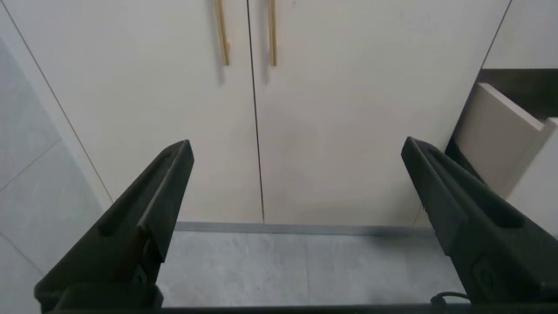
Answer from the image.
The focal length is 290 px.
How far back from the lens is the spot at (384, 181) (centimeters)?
The spot at (384, 181) is at a depth of 63.2 cm.
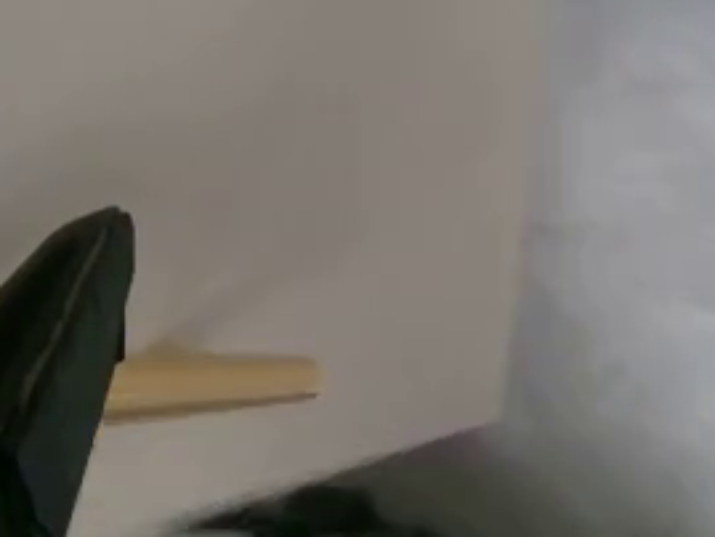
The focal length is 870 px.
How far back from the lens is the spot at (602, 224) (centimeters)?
The spot at (602, 224) is at a depth of 73.8 cm.
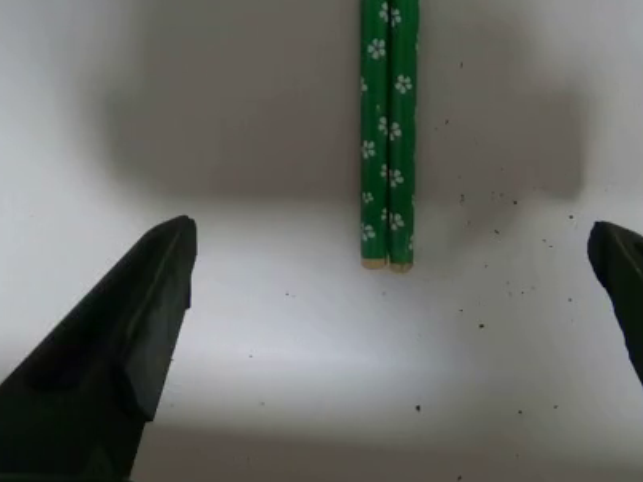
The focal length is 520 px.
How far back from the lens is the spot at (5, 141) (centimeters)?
The spot at (5, 141) is at a depth of 15.6 cm.
